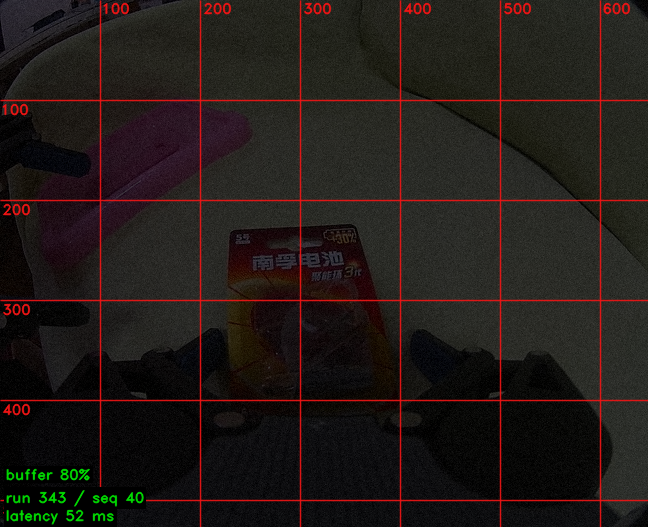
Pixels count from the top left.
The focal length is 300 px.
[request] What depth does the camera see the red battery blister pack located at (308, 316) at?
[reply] 13.8 cm
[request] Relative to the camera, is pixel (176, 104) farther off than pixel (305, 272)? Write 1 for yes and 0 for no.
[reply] 1
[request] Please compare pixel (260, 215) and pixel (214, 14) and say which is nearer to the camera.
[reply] Pixel (260, 215)
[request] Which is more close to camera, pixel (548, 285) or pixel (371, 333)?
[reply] Pixel (371, 333)
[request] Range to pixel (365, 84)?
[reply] 42.9 cm
